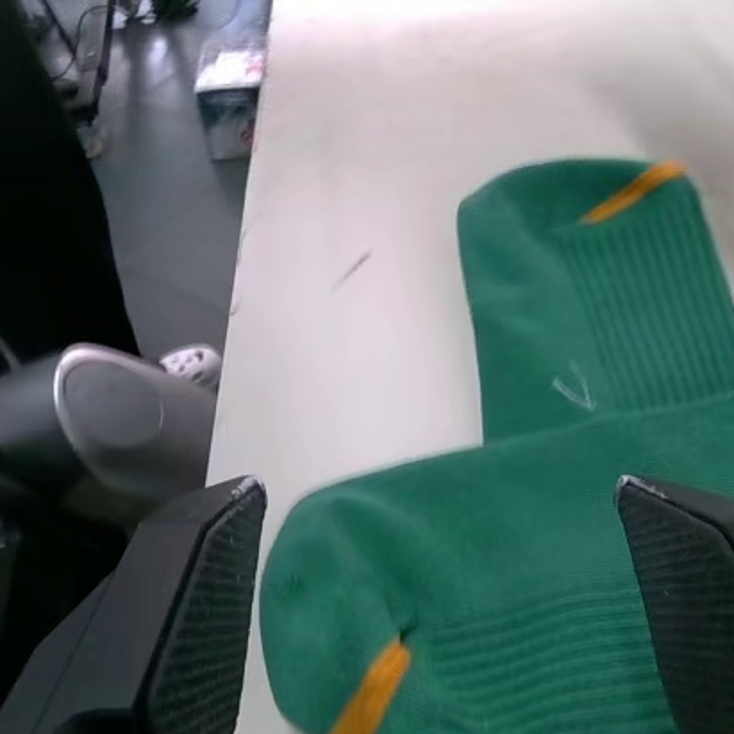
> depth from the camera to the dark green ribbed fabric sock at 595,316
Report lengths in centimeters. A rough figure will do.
Around 20 cm
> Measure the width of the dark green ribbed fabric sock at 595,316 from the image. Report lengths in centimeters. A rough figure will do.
Around 7 cm
